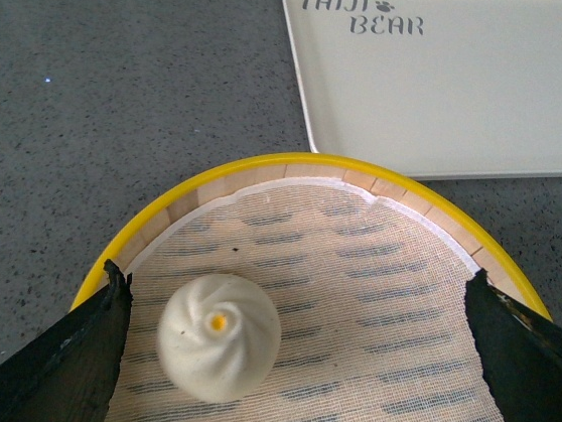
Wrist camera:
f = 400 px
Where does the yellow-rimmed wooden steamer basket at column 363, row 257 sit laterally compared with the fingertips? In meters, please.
Right: 0.052 m.
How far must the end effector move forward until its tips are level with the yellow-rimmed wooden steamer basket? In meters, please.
Roughly 0.109 m.
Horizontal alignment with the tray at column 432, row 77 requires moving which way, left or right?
Right.
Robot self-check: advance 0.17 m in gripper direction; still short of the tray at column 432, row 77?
Yep.
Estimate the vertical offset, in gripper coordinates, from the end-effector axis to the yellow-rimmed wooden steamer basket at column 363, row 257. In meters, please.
Down: 0.071 m.
